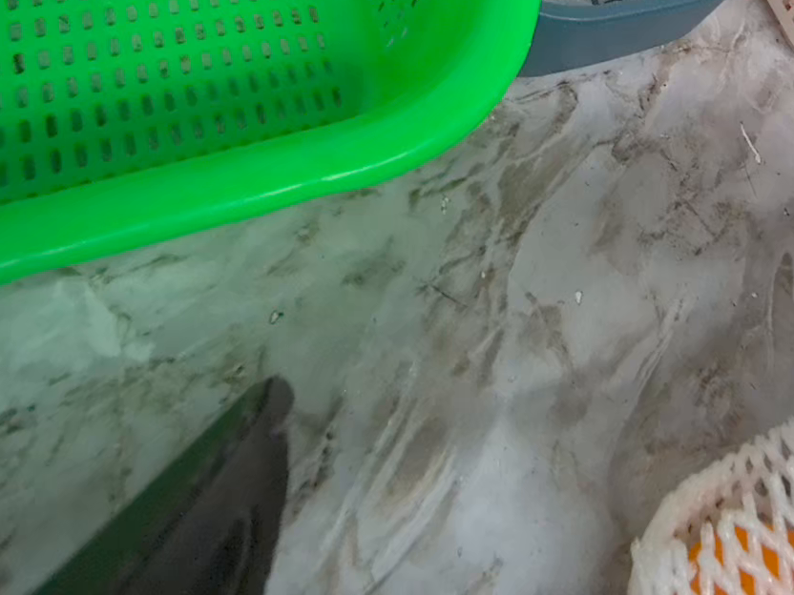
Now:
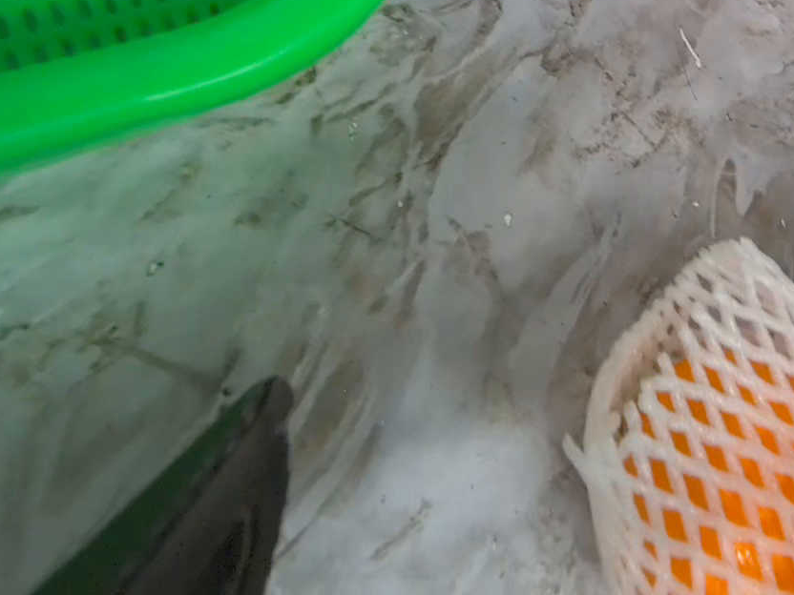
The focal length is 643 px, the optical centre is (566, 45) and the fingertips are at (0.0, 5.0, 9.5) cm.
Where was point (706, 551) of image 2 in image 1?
out of view
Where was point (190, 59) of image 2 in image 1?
[330, 153]
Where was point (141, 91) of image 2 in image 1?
[288, 179]
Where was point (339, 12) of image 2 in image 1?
[458, 119]
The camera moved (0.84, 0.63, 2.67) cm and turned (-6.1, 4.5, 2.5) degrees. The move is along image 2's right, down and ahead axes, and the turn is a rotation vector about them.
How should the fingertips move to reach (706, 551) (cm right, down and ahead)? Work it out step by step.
Match in image 1: out of view, so can't triangulate
Estimated depth ~ 14.7 cm
Right of the camera ~ 3.2 cm
Down from the camera ~ 10.8 cm
From the fingertips = (right, down, depth) - fingertips = (3.2, 10.8, 14.7) - (0.0, 5.0, 9.5) = (3.2, 5.8, 5.2) cm
Would closing now pinch that exact spot? no
